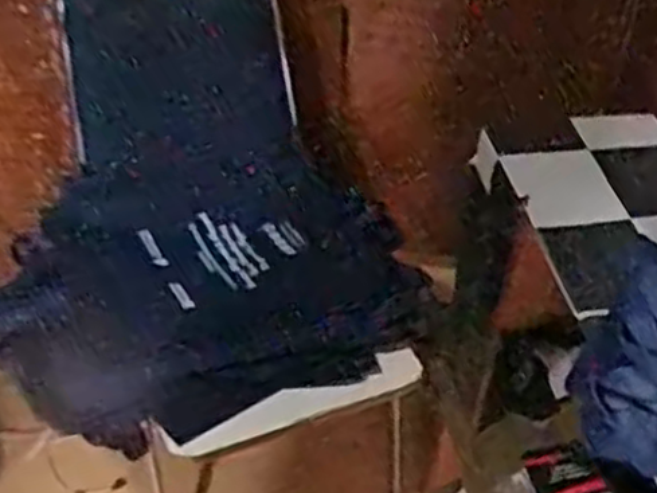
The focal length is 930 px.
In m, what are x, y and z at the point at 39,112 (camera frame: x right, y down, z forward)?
(-0.444, -0.208, 1.572)

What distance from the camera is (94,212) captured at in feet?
4.834

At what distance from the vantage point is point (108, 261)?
150.4 centimetres

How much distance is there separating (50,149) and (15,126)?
0.060 meters

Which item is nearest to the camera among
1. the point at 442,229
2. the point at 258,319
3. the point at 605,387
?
the point at 605,387

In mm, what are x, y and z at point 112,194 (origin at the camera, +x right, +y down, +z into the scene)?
(-336, -80, 1565)

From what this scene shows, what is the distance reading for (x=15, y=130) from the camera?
1.594 metres

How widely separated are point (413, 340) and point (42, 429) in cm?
66.5

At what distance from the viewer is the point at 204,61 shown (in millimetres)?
1354

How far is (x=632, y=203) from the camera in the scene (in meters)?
1.301

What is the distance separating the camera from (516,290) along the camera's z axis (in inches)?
54.04

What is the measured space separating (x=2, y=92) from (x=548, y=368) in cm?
94.9

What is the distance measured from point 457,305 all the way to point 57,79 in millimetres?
699

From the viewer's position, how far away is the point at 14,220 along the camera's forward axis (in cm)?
173.0

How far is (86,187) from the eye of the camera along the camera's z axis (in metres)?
1.672

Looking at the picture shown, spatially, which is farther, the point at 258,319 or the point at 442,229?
the point at 258,319

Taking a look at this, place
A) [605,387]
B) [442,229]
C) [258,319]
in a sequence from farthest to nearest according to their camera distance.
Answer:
[258,319] → [442,229] → [605,387]

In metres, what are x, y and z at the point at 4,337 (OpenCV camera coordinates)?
(-0.519, 0.153, 1.623)

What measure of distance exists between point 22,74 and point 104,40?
17.6 centimetres

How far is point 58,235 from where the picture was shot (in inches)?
58.76

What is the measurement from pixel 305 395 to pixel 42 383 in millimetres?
562
